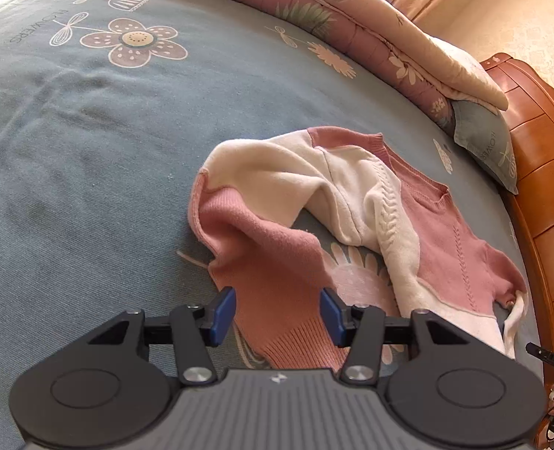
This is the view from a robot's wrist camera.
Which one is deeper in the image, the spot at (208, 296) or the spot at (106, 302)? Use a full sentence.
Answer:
Out of the spot at (106, 302) and the spot at (208, 296), the one further from the camera is the spot at (208, 296).
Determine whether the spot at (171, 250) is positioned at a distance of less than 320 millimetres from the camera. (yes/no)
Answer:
Yes.
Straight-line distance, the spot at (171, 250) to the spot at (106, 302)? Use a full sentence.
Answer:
The spot at (171, 250) and the spot at (106, 302) sit about 64 millimetres from each other.
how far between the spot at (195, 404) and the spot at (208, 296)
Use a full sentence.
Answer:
The spot at (195, 404) and the spot at (208, 296) are 151 millimetres apart.
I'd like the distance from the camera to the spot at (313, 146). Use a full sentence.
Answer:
The depth of the spot at (313, 146) is 329 millimetres.
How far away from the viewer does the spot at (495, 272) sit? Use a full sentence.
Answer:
From the lens, the spot at (495, 272) is about 459 millimetres away.
